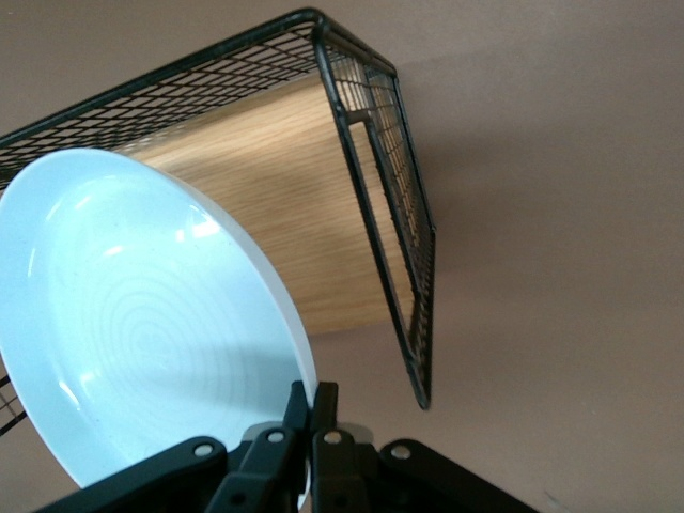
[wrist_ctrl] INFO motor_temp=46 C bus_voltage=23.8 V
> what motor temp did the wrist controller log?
The logged motor temp is 46 C.
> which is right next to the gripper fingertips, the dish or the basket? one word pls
Dish
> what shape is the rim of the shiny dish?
The rim is round.
> Find the real distance, not the image one, between the spot at column 99, row 284 and the plate at column 140, row 322. [millimetres]
26 millimeters
> Camera distance of the spot at column 99, row 284 (millimetres)?
188 millimeters
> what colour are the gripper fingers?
The gripper fingers are black.
